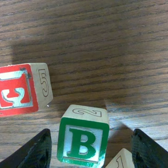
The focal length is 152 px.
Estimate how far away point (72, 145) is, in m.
0.092
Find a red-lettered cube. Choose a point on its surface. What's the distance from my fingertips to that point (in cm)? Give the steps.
Where the fingertips would meet: at (88, 138), depth ≈ 9.5 cm
Red-lettered cube: at (14, 89), depth ≈ 9.0 cm
Forward = object depth - fingertip depth = 9.0 - 9.5 = -0.5 cm
Right of the fingertips ≈ -4.4 cm
Down from the fingertips ≈ -3.1 cm
Distance = √(forward² + right² + down²) = √((-0.5)² + (-4.4)² + (-3.1)²) = 5.4 cm
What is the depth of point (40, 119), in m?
0.123
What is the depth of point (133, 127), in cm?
12.0
